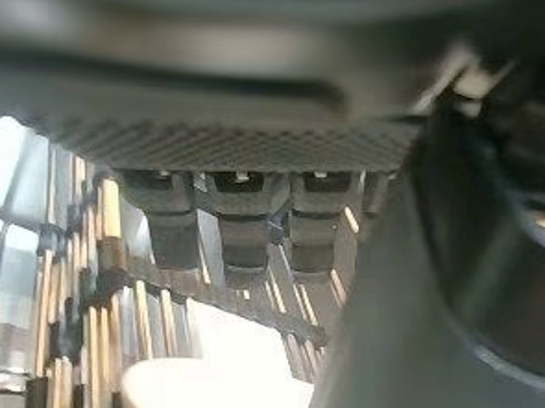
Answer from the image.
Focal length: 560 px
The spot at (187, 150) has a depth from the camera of 7.7 cm.
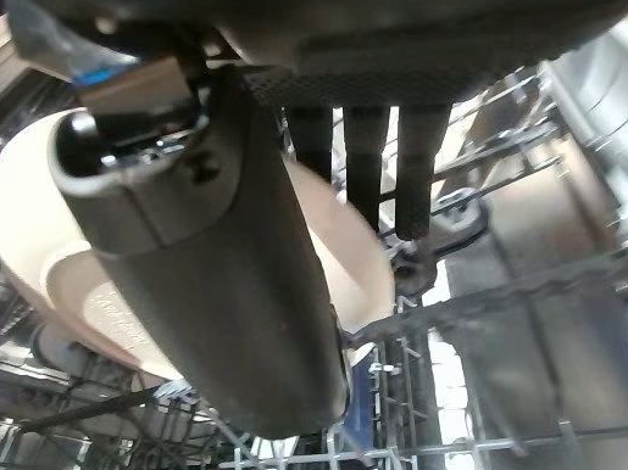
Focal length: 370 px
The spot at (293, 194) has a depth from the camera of 6.8 cm.
